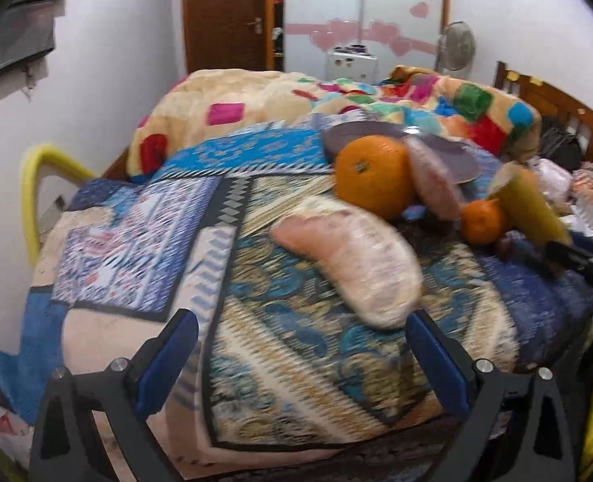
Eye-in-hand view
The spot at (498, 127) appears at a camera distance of 49.1 cm.
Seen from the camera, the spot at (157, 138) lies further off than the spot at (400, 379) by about 44.6 cm.
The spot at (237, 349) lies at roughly 11.6 cm from the camera.
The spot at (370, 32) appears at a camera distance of 146.8 cm.
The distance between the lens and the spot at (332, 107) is 49.5 cm.
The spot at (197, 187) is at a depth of 23.8 cm.
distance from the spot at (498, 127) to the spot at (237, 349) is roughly 80.4 cm
